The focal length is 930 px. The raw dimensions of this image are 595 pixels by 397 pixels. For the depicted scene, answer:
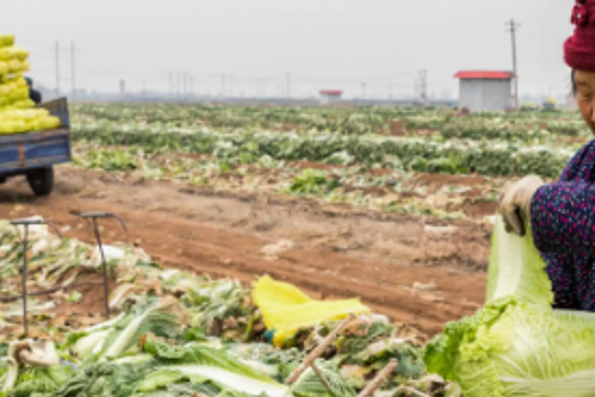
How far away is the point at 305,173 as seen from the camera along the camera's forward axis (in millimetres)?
19131

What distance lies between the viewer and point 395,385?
4.88 metres

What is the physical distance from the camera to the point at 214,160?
24.2 metres

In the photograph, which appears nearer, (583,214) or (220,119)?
(583,214)

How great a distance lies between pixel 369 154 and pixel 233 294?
1570cm

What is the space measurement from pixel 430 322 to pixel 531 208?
6.61 m

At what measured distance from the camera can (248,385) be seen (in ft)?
12.3

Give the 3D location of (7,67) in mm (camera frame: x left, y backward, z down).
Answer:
(4721, -15833, -2126)

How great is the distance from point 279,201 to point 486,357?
14.1 meters

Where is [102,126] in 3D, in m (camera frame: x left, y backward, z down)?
(7.13, -35.19, -2.64)

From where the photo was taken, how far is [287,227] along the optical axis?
45.3 feet

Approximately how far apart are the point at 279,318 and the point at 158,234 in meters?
7.76

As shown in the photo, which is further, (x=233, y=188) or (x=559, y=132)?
(x=559, y=132)

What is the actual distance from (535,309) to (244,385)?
1815 mm

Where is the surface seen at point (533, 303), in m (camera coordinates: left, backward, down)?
(-0.57, -2.21, 0.25)

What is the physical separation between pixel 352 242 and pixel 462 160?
8.96 meters

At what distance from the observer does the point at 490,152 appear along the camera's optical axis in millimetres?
20552

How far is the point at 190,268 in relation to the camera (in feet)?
36.3

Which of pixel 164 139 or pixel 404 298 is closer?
pixel 404 298

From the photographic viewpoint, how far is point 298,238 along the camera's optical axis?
1303 centimetres

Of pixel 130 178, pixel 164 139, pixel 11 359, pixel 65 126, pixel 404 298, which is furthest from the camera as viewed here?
pixel 164 139

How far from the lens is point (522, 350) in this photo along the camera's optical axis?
211 centimetres

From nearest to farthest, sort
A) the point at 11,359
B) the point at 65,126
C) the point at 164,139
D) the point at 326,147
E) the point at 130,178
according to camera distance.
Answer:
the point at 11,359 < the point at 65,126 < the point at 130,178 < the point at 326,147 < the point at 164,139
